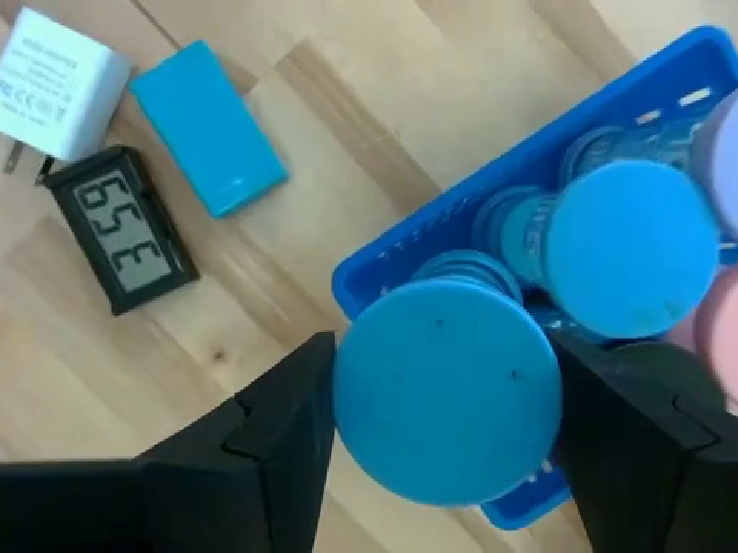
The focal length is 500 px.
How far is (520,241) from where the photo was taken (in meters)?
0.152

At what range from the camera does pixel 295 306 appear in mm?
227

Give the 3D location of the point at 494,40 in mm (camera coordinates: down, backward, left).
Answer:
(-102, -211, -54)

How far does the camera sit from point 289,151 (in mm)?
219

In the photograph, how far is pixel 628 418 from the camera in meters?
0.071

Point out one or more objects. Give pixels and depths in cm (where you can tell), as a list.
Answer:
- blue round cap (446,390): 9.3 cm
- blue tray (420,254)

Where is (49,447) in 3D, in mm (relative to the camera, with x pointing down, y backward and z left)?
(79, -238, 146)

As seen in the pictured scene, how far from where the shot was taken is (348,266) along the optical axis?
16.4 centimetres

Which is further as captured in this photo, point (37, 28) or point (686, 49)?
point (37, 28)

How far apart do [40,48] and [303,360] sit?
18.3 cm

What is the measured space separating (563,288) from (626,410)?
0.054m

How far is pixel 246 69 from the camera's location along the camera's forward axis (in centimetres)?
21.5

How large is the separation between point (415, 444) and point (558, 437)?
2.8 centimetres

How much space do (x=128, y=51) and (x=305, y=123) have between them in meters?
0.079

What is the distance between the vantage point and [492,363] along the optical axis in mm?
91

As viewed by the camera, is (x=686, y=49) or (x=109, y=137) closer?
(x=686, y=49)

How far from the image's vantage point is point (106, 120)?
0.213 metres

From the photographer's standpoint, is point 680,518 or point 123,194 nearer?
point 680,518
